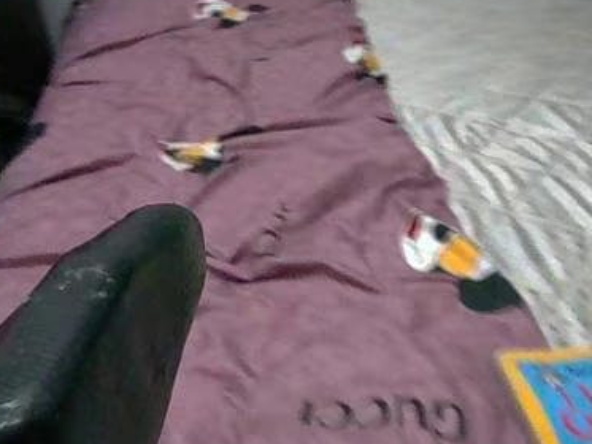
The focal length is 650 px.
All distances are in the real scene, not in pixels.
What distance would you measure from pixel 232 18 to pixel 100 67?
0.822 feet

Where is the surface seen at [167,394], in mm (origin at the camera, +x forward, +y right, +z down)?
(94, -18, 24)

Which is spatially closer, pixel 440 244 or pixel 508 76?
pixel 440 244

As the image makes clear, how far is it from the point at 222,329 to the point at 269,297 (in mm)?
46

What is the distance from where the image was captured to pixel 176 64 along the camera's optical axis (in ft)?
3.13

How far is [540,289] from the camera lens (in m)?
0.52

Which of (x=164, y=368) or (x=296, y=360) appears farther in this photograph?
(x=296, y=360)

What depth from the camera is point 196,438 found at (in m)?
0.40

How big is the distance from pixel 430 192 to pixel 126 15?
695mm

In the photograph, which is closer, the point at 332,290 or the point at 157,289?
the point at 157,289

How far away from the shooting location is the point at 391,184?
0.62 metres

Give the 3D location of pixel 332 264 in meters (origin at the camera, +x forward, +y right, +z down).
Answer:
(0.529, 0.030, 0.034)

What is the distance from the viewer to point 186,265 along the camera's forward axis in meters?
0.10

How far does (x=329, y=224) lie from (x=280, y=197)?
2.40 inches

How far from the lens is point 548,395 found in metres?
0.40

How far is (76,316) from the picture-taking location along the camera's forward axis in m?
0.07

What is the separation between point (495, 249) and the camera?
1.882 feet

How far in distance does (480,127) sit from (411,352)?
0.45m

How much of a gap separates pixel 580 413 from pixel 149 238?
1.241ft

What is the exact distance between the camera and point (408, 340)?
1.363 feet

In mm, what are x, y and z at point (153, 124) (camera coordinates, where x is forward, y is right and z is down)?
(806, -171, -118)

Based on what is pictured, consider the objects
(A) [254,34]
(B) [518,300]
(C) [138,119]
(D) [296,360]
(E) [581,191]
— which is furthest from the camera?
(A) [254,34]

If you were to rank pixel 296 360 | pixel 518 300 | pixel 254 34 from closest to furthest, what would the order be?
pixel 296 360
pixel 518 300
pixel 254 34
